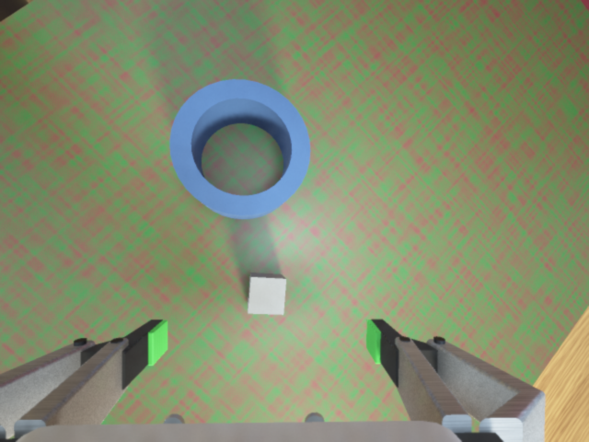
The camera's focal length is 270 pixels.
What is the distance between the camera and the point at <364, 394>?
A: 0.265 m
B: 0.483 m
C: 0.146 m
A
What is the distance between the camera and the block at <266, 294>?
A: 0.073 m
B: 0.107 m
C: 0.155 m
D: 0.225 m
D
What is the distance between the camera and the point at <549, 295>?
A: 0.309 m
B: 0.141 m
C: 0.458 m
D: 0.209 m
A
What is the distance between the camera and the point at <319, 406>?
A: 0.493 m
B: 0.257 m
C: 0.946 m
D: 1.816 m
B
